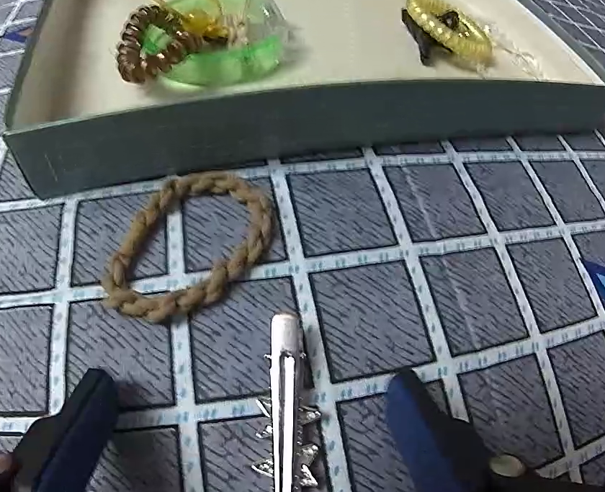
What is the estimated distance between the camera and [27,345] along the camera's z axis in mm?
118

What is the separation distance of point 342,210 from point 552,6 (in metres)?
0.366

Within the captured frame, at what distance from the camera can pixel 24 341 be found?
11.8 cm

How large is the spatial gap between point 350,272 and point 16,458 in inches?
4.37

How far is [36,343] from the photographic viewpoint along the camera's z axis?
11.8 centimetres

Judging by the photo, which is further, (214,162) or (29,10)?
(29,10)

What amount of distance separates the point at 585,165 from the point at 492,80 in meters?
0.083

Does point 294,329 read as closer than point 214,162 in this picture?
Yes

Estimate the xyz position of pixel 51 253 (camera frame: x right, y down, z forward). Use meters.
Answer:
(-0.086, 0.002, 0.136)

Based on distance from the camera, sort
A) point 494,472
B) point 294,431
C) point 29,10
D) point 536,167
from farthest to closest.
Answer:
point 29,10, point 536,167, point 294,431, point 494,472

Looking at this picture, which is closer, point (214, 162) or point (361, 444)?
point (361, 444)

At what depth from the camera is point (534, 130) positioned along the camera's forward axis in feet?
0.651

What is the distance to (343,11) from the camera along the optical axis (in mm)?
245

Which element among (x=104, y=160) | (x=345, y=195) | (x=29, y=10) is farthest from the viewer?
(x=29, y=10)

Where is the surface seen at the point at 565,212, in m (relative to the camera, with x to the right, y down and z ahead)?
(0.119, -0.015, 0.174)

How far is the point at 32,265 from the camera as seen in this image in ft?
0.436

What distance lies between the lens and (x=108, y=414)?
3.83 inches

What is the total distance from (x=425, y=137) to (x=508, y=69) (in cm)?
10.8

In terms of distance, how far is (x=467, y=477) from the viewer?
0.071 meters

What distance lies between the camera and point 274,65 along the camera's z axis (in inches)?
7.86

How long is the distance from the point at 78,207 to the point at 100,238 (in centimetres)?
1.8

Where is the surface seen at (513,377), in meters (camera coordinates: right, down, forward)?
(0.070, 0.042, 0.130)

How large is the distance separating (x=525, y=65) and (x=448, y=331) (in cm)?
19.9
